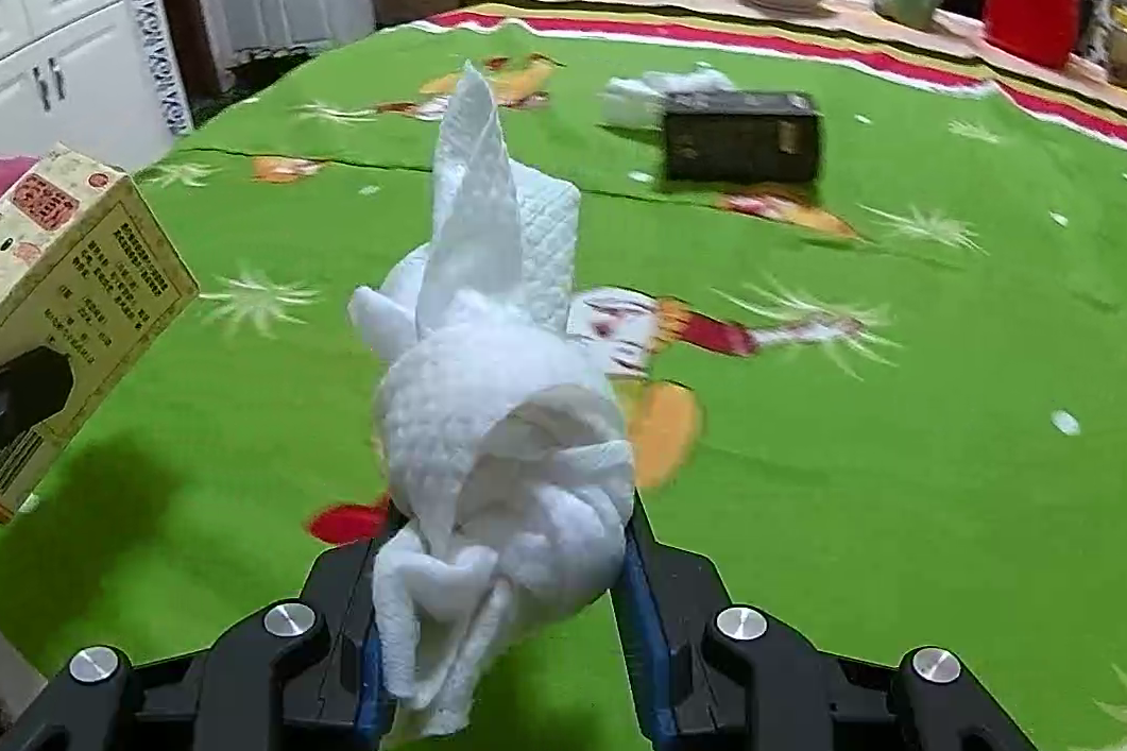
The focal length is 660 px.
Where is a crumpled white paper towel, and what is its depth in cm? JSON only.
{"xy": [495, 403], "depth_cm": 9.2}
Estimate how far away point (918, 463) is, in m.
0.18
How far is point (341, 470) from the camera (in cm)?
19.8
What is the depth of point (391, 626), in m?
0.08
